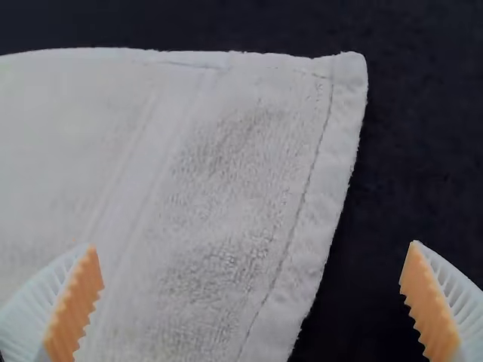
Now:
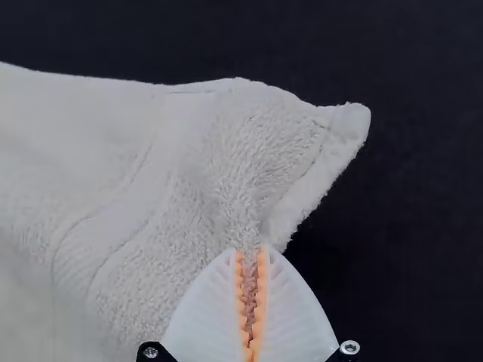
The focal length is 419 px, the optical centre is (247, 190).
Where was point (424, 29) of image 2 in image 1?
out of view
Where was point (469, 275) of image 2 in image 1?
out of view
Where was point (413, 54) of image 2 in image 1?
out of view
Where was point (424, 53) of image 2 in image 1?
out of view
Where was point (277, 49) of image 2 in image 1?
out of view
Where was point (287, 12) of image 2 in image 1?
out of view
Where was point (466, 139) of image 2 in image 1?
out of view
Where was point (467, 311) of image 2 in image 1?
out of view
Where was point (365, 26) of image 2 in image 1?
out of view
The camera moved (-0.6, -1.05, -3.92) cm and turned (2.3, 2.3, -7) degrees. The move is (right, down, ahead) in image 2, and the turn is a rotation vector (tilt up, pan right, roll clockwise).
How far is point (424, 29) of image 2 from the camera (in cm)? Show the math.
In image 1: out of view, so can't triangulate
Depth ≈ 22.5 cm
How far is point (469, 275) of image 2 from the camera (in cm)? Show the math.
In image 1: out of view, so can't triangulate
Depth ≈ 15.6 cm
